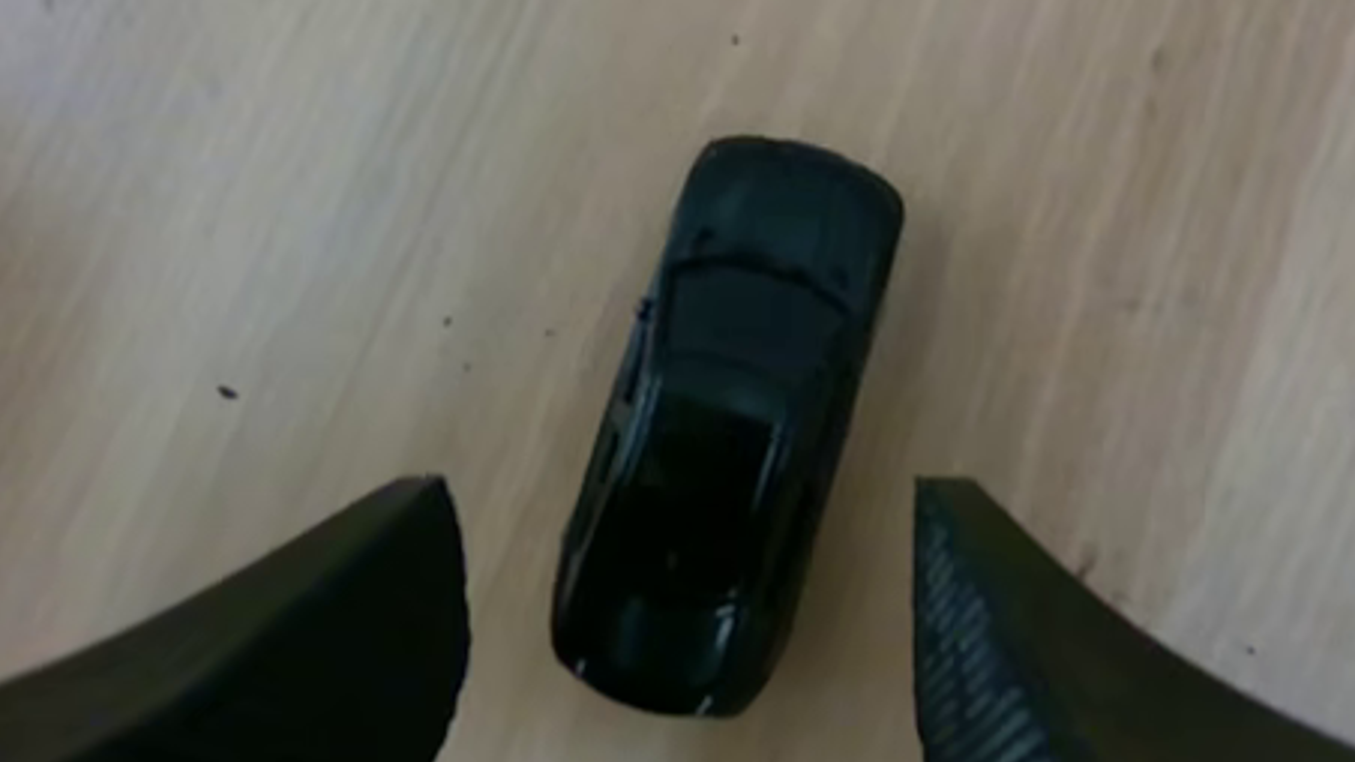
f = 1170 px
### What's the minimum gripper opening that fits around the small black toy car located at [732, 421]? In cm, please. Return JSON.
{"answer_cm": 2.7}

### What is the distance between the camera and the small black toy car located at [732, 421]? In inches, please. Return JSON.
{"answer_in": 5.1}

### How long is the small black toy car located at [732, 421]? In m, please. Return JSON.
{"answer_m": 0.068}

